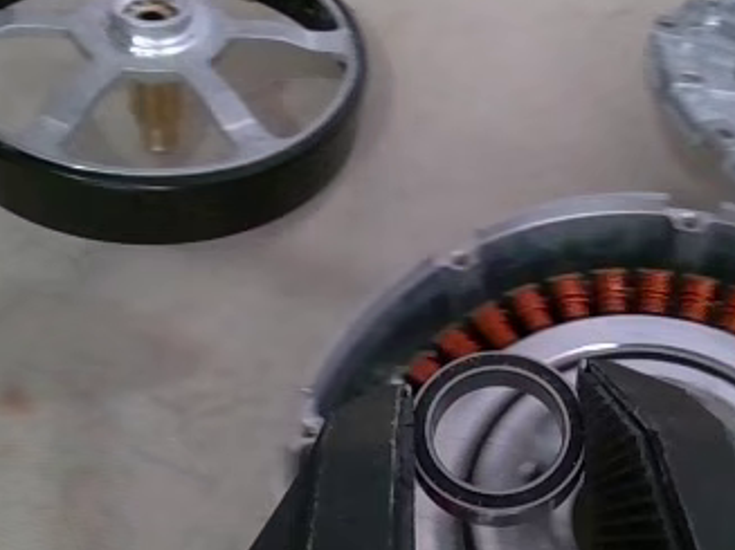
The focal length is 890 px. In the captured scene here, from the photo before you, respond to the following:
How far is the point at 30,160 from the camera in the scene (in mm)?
153

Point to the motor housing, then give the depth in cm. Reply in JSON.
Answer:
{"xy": [652, 297], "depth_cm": 13.0}

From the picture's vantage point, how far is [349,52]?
18.4 centimetres

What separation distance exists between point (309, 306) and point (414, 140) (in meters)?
0.046

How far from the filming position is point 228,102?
0.543ft

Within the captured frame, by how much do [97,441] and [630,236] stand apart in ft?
0.316

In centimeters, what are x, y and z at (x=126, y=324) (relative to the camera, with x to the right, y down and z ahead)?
(-4.5, 0.9, 16.9)

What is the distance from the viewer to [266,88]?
18.7cm

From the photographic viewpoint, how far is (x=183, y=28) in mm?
172

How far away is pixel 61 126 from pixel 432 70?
8.2cm

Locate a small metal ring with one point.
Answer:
[495, 441]

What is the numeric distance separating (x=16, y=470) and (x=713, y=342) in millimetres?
116

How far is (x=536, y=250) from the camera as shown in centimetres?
13.8

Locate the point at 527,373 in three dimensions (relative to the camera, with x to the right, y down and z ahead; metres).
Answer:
(0.020, 0.012, 0.107)

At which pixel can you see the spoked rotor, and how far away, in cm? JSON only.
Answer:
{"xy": [138, 72], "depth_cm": 16.7}

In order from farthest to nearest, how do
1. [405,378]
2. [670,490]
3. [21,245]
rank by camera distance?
[21,245] → [405,378] → [670,490]

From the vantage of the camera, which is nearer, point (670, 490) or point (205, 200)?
point (670, 490)

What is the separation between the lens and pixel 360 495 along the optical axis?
72 mm

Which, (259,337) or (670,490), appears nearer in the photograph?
(670,490)

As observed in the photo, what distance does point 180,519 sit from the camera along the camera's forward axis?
0.470 ft
